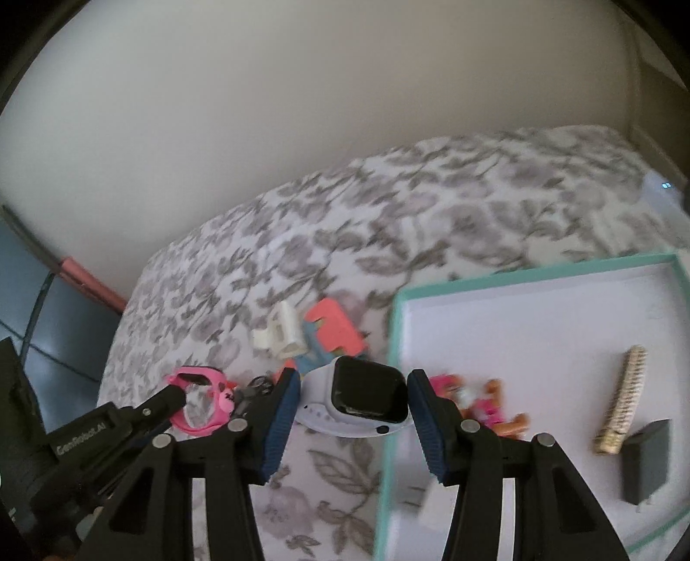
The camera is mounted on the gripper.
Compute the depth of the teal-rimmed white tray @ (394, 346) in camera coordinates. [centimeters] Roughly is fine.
19 centimetres
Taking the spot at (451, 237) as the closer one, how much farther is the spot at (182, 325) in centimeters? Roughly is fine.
15 centimetres
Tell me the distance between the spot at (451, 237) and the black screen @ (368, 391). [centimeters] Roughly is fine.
20 centimetres
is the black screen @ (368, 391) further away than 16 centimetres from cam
no
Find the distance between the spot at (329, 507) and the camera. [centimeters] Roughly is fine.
16 centimetres
